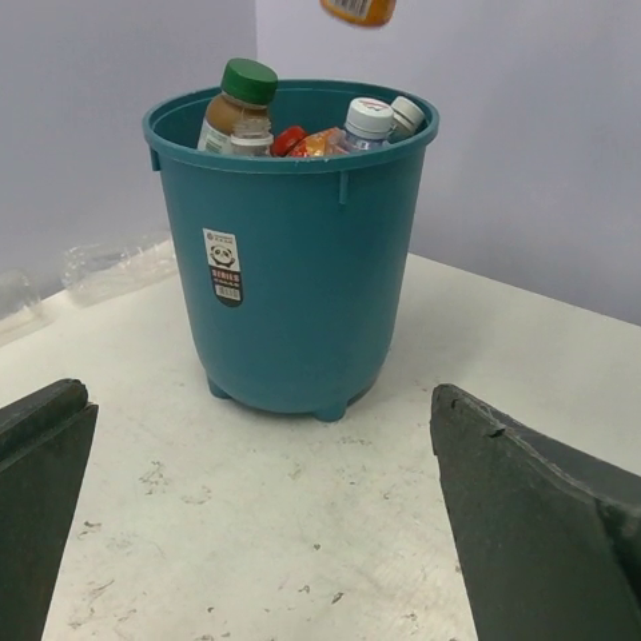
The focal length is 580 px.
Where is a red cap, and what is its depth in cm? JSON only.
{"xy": [294, 134], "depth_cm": 46.9}
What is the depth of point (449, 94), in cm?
76.8
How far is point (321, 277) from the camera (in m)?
0.441
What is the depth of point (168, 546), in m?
0.460
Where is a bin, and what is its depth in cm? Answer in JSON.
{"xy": [290, 226], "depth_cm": 40.3}
